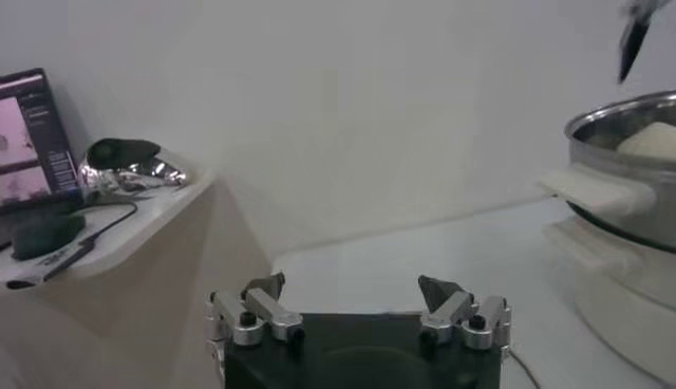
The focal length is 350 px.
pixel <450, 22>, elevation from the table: 14 inches.
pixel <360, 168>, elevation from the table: 6 inches.
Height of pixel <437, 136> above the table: 7 inches.
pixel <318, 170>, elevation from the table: 6 inches.
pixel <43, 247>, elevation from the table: 9 inches.
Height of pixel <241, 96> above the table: 13 inches.
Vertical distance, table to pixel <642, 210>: 7 inches.
